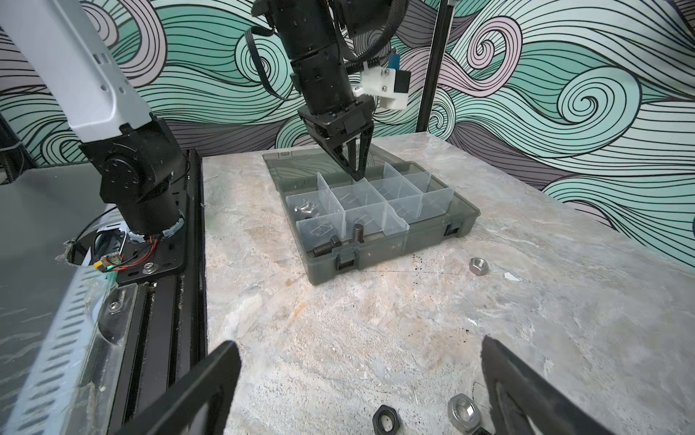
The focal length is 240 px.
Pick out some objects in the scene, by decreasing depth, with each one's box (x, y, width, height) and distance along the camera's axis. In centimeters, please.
gray plastic organizer box: [264, 145, 216, 140], 36.7 cm
black hex nut: [372, 405, 28, 30], 21.5 cm

